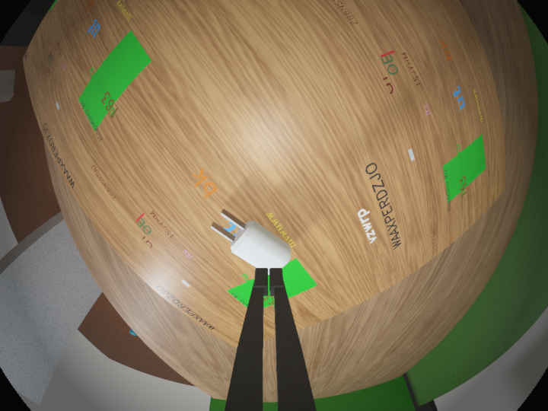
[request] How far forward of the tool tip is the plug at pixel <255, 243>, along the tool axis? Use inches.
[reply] Roughly 0.6 inches.
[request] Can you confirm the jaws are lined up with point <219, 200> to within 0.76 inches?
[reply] no
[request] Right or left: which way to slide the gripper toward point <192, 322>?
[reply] Left for point <192, 322>.
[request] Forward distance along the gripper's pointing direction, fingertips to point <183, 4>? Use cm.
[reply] Something like 4.2 centimeters.
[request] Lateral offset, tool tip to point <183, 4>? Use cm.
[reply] Estimate: 5.7 centimeters to the left.
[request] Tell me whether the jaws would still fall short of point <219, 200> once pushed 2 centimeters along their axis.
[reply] yes
